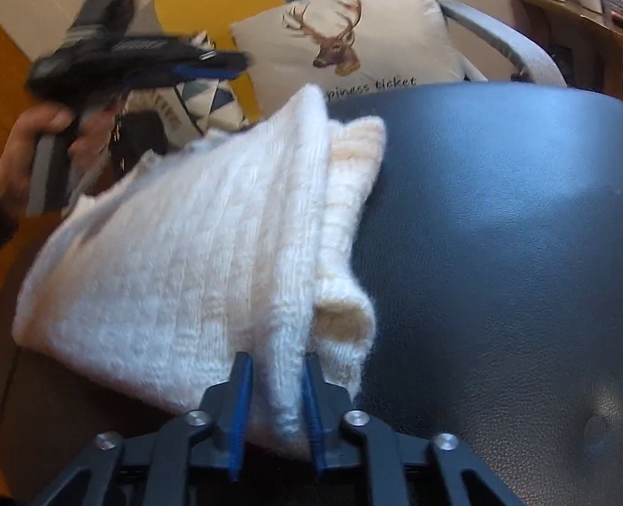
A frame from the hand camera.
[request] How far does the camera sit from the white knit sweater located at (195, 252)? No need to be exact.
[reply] 17 cm
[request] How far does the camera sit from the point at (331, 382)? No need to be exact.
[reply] 12 cm
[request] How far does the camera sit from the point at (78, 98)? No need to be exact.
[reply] 15 cm
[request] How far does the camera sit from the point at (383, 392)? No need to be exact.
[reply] 12 cm
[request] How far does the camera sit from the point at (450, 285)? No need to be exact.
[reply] 14 cm
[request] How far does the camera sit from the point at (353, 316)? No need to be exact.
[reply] 13 cm
